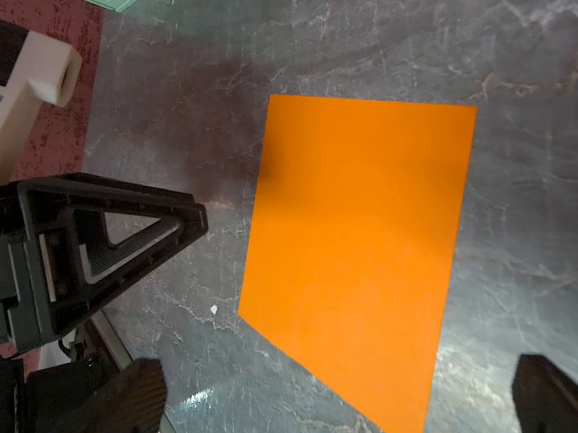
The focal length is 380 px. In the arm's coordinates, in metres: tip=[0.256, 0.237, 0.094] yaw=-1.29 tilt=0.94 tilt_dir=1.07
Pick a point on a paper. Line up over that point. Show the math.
Paper: at (364, 166)
Where the gripper would land: (475, 322)
Error right in the image ≈ -0.055 m
Error up in the image ≈ 0.064 m
Image right, in the arm's axes = (cos(yaw), sin(yaw)) = (cos(-1.29), sin(-1.29)) = (0.277, -0.961)
Image up, in the arm's axes = (-sin(yaw), cos(yaw)) = (0.961, 0.277)
Move = error right × image right + error up × image up = -0.055 × (0.277, -0.961) + 0.064 × (0.961, 0.277) = (0.046, 0.071) m
Goal = tip + move = (0.256, 0.237) + (0.046, 0.071) = (0.302, 0.308) m
Length of the move = √(0.046² + 0.071²) = 0.085 m
Lined up already (within 0.02 m)? 0.085 ≥ 0.02, so no
